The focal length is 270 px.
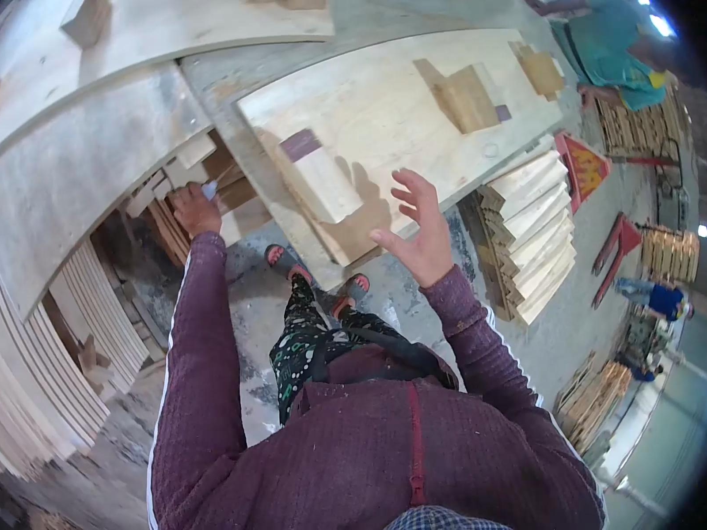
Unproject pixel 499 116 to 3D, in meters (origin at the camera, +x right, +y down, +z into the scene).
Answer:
(0.237, -0.232, 0.338)

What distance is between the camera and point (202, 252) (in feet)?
1.225

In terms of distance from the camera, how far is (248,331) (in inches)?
48.09

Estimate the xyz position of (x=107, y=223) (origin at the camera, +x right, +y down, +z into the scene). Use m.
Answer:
(-1.082, -0.191, 0.825)

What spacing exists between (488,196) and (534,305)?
758mm

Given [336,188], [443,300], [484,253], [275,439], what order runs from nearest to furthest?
1. [275,439]
2. [336,188]
3. [443,300]
4. [484,253]

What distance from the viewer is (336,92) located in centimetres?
34.6

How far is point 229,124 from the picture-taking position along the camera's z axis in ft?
1.063

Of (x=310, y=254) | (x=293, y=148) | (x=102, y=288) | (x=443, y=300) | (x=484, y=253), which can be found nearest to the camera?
(x=293, y=148)

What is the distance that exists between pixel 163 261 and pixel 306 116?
3.420 feet

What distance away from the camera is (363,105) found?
0.366 metres

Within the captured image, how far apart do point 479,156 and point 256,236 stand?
966 mm

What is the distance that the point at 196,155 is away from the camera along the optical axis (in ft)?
1.095

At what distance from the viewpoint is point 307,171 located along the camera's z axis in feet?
0.877

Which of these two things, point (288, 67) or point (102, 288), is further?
point (102, 288)

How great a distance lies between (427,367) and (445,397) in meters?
0.110

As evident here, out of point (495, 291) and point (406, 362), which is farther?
point (495, 291)

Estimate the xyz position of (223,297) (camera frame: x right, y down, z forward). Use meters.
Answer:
(-0.189, 0.047, 0.364)

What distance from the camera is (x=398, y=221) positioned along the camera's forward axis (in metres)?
0.418

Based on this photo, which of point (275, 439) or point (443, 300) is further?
point (443, 300)

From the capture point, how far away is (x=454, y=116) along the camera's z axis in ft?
1.367

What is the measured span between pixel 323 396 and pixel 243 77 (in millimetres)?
451

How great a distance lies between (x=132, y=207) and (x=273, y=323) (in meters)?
0.850
